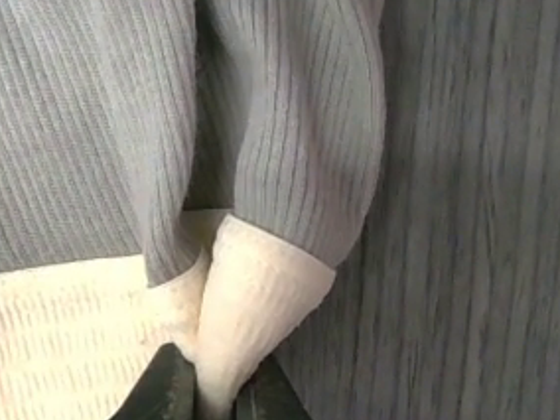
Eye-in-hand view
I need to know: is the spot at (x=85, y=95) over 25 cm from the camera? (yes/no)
no
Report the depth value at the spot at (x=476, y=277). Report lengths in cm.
14.5 cm
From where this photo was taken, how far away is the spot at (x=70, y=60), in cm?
13.8 cm
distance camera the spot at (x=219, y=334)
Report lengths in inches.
4.9 in
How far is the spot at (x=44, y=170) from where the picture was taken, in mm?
143 mm
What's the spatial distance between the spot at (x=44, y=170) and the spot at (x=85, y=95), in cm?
1.5 cm
